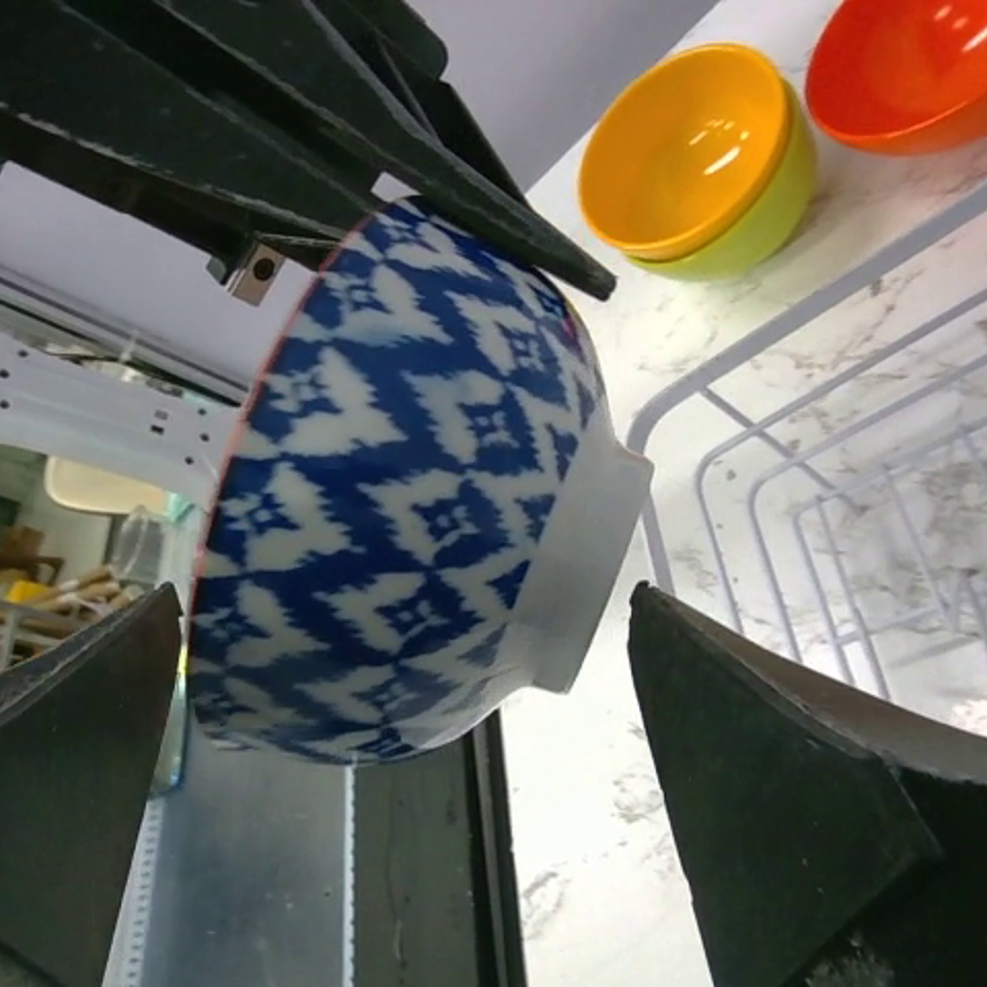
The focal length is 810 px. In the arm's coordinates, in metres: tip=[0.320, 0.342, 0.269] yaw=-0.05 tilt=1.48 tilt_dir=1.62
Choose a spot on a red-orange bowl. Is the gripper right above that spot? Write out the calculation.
Red-orange bowl: pixel (914, 77)
Spot straight below the gripper: (942, 798)
Offset right in the image ≈ 0.102 m, after correcting for the viewing angle (in raw pixels, the point is left of the landing spot)
Offset up in the image ≈ 0.295 m
Image right, in the arm's axes = (cos(yaw), sin(yaw)) = (cos(-0.05), sin(-0.05)) = (0.999, -0.050)
Image up, in the arm's axes = (-sin(yaw), cos(yaw)) = (0.050, 0.999)
Move = offset right × image right + offset up × image up = 0.102 × (0.999, -0.050) + 0.295 × (0.050, 0.999) = (0.117, 0.290) m
New position = tip + move = (0.320, 0.342) + (0.117, 0.290) = (0.437, 0.632) m
Distance to move = √(0.117² + 0.290²) = 0.313 m
Lined up (within 0.02 m)? 0.313 ≥ 0.02, so no
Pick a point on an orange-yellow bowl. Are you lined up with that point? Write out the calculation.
Orange-yellow bowl: pixel (685, 149)
Spot straight below the gripper: (942, 798)
Offset right in the image ≈ 0.001 m
Offset up in the image ≈ 0.335 m
Image right, in the arm's axes = (cos(yaw), sin(yaw)) = (cos(-0.05), sin(-0.05)) = (0.999, -0.050)
Image up, in the arm's axes = (-sin(yaw), cos(yaw)) = (0.050, 0.999)
Move = offset right × image right + offset up × image up = 0.001 × (0.999, -0.050) + 0.335 × (0.050, 0.999) = (0.018, 0.335) m
New position = tip + move = (0.320, 0.342) + (0.018, 0.335) = (0.338, 0.677) m
Distance to move = √(0.018² + 0.335²) = 0.335 m
Lined up (within 0.02 m)? 0.335 ≥ 0.02, so no
